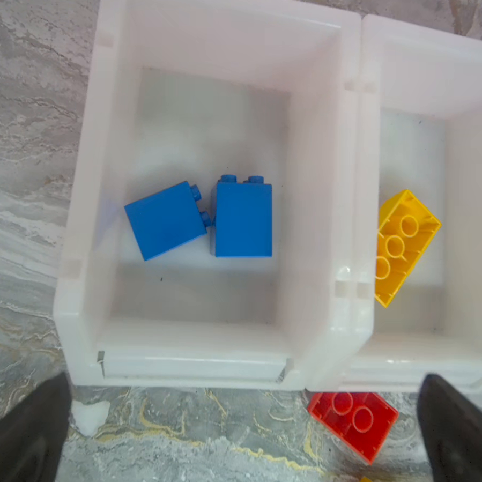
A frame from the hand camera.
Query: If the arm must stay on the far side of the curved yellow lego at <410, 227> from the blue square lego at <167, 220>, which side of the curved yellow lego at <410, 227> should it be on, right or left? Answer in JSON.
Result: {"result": "right"}
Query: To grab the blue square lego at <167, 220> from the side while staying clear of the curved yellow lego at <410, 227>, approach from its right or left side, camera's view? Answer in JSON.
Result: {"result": "left"}
